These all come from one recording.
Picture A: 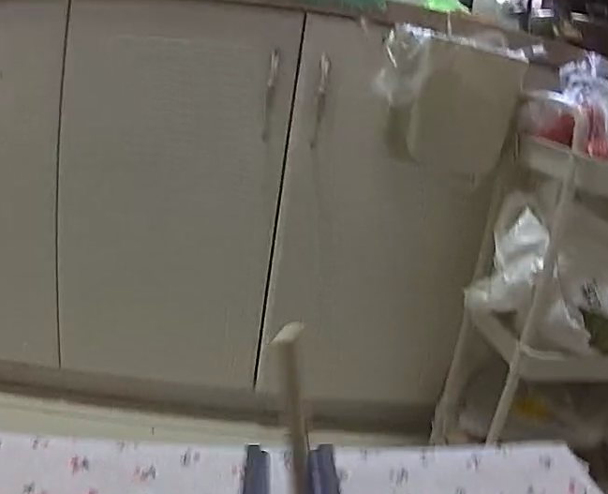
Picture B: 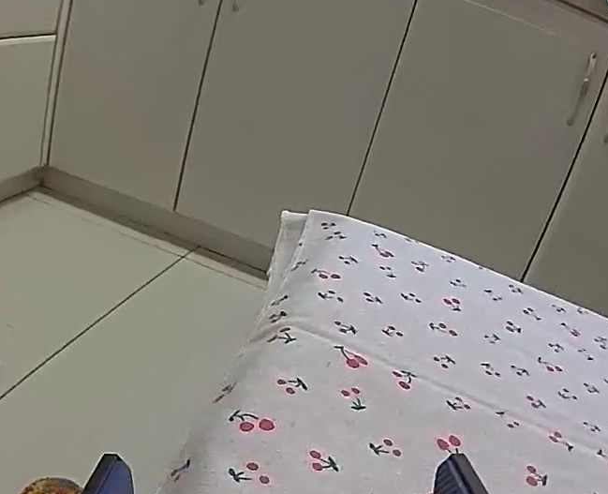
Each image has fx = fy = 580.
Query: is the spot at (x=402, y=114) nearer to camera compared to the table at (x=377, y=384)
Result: nope
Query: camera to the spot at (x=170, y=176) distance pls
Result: The depth at the spot at (x=170, y=176) is 1246 mm.
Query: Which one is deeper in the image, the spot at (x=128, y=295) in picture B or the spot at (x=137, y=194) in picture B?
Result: Comparing how far the spot at (x=137, y=194) in picture B and the spot at (x=128, y=295) in picture B are from the camera, the farther is the spot at (x=137, y=194) in picture B.
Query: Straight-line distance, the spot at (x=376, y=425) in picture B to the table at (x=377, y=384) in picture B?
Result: The distance of the spot at (x=376, y=425) in picture B from the table at (x=377, y=384) in picture B is about 30 mm.
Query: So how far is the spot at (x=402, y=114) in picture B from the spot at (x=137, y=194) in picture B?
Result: In the real scene, the spot at (x=402, y=114) in picture B and the spot at (x=137, y=194) in picture B are separated by 622 mm, point to point.
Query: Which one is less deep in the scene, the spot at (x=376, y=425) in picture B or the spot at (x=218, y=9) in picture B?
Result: Comparing the spot at (x=376, y=425) in picture B and the spot at (x=218, y=9) in picture B, the smaller distance from the camera belongs to the spot at (x=376, y=425) in picture B.
